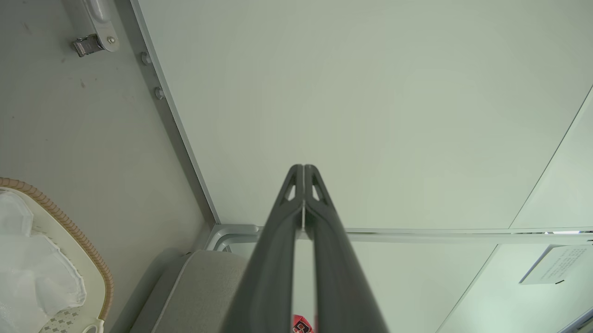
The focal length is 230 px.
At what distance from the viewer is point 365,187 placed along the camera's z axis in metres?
0.76

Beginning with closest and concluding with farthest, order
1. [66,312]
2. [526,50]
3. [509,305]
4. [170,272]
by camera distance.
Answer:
[66,312], [526,50], [170,272], [509,305]

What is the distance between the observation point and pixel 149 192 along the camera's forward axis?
659 mm

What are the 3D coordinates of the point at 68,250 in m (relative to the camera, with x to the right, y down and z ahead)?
(-0.357, 0.146, 0.330)

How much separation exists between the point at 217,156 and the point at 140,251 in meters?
0.35

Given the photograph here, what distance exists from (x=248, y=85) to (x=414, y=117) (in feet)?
1.50

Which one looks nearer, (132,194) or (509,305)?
(132,194)

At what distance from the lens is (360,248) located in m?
0.92

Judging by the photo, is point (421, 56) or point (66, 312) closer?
point (66, 312)

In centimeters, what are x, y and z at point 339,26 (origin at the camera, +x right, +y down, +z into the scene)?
(9.4, -29.8, 50.9)

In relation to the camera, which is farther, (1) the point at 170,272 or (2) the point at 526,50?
(1) the point at 170,272

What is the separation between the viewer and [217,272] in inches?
24.45

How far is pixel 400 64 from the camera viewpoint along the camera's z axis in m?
0.54

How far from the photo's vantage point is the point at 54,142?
0.41m

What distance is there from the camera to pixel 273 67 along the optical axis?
0.57 meters

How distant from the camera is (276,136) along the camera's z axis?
0.69 m

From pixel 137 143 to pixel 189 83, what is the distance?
0.731ft

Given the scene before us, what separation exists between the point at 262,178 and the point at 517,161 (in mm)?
781

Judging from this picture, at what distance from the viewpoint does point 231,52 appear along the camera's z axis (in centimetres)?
56.0

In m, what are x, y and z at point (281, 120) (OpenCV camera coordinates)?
(-0.047, -0.109, 0.652)

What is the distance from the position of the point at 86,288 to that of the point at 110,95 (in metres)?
0.42

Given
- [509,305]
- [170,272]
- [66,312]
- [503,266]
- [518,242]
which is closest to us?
[66,312]

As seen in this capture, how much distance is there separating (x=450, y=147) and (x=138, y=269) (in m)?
0.94
